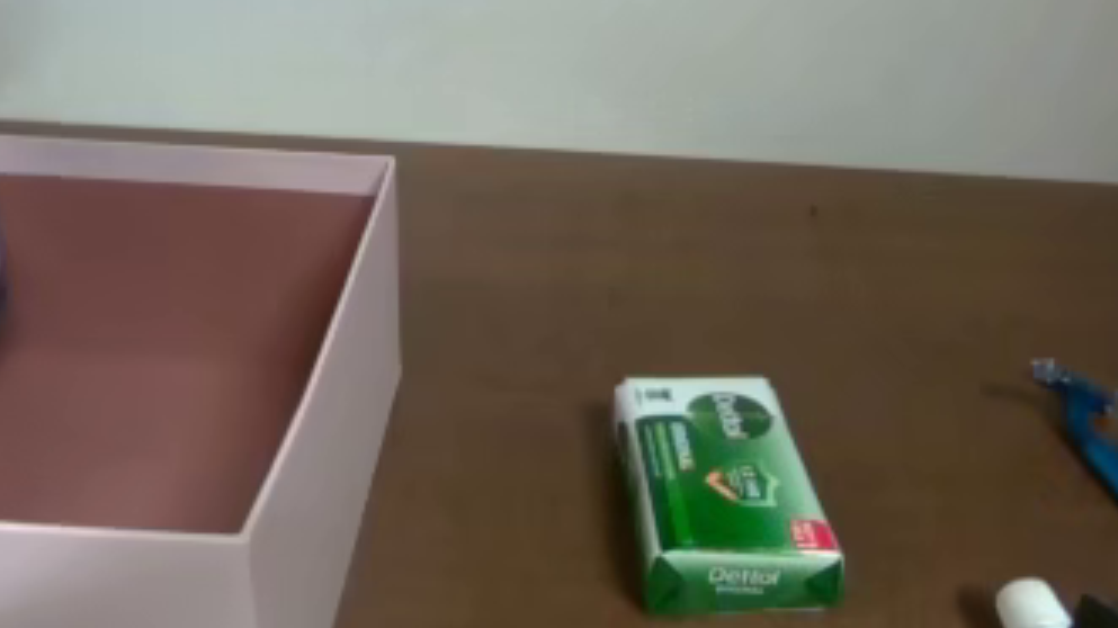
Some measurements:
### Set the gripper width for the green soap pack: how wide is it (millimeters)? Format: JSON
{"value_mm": 55}

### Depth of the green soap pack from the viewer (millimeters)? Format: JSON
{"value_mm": 329}

